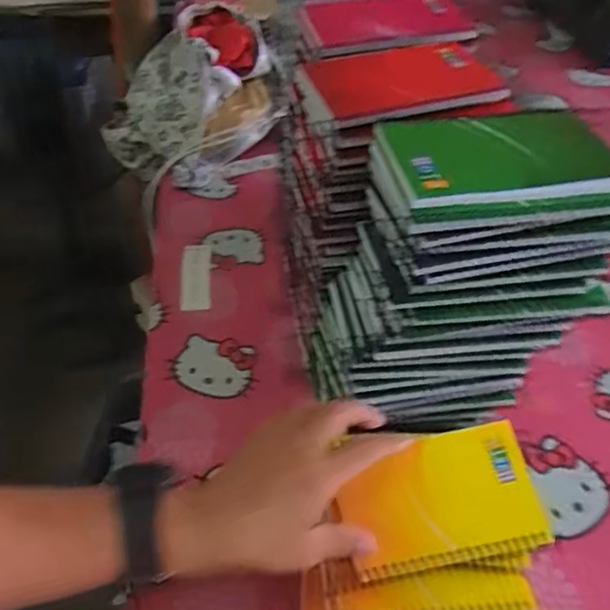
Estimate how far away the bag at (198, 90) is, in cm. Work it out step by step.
Edges: (117, 162), (265, 17)
Actual size ~ 30.8 cm
Apparent size = sqrt((265 - 117)**2 + (162 - 17)**2) = 207 px
Focal length ~ 600 px
Depth = focal length * actual size / apparent size = 600 * 30.8 / 207 = 89.3 cm
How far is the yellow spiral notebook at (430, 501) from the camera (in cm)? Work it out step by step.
Edges: (336, 519), (531, 480)
Actual size ~ 13.6 cm
Apparent size = sqrt((531 - 336)**2 + (519 - 480)**2) = 199 px
Depth = focal length * actual size / apparent size = 600 * 13.6 / 199 = 41.0 cm
